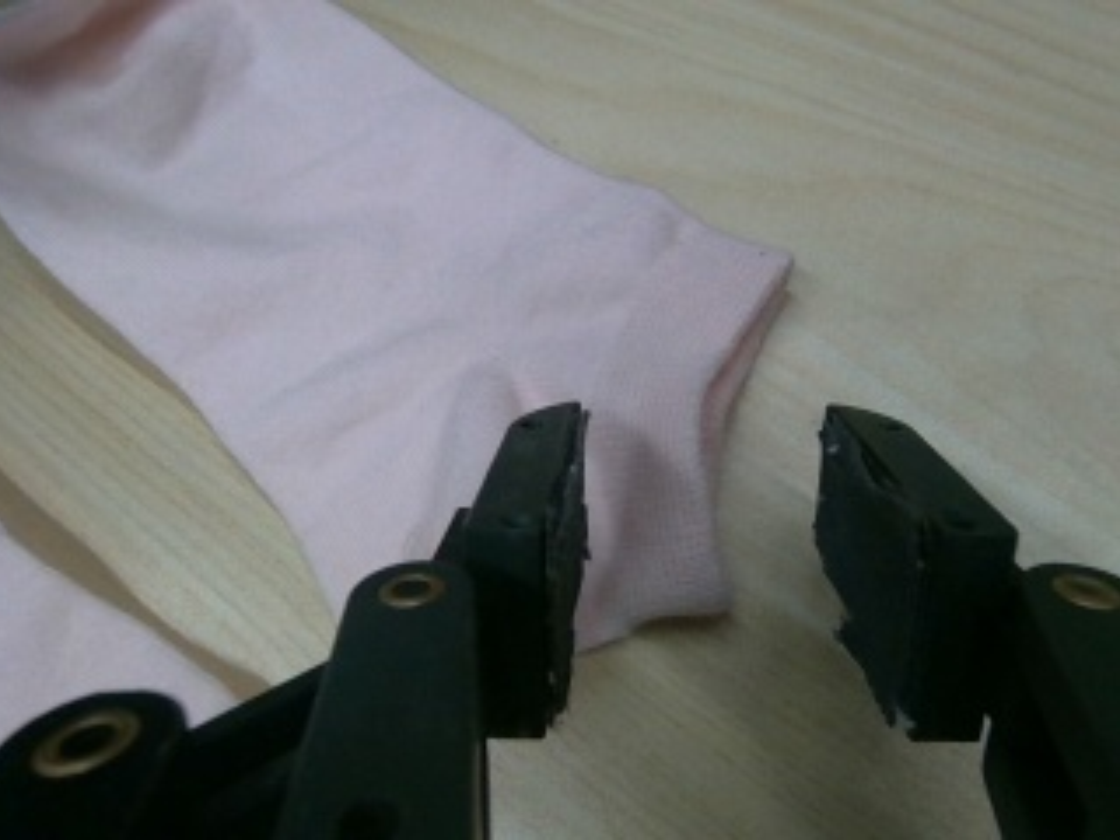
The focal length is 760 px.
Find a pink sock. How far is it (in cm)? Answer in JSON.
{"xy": [383, 278], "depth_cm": 14.3}
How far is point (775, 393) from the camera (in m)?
0.126
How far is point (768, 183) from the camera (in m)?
0.141
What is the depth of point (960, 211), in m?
0.134
